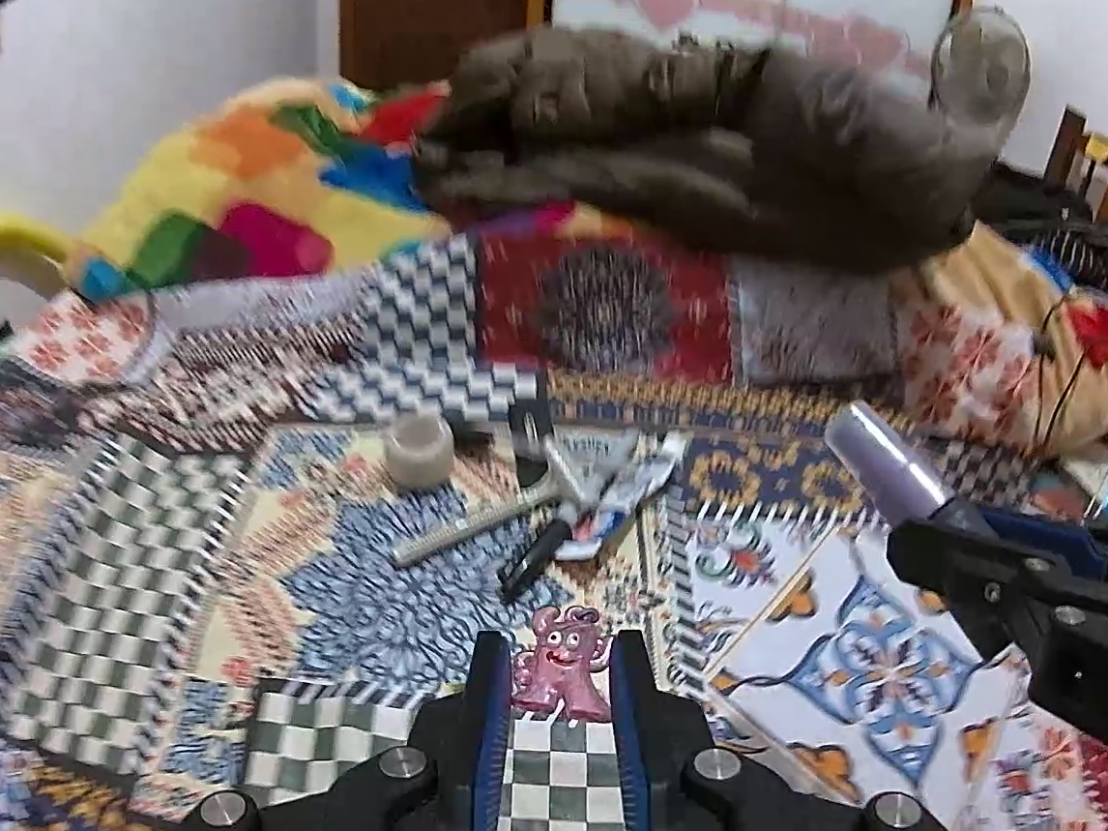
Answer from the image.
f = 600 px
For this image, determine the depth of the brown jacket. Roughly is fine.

39 cm

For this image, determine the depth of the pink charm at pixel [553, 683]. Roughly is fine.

25 cm

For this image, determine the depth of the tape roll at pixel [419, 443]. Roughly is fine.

32 cm

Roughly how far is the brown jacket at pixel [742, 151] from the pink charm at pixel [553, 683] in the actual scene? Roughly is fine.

41 cm

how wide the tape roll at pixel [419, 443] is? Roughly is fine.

4 cm

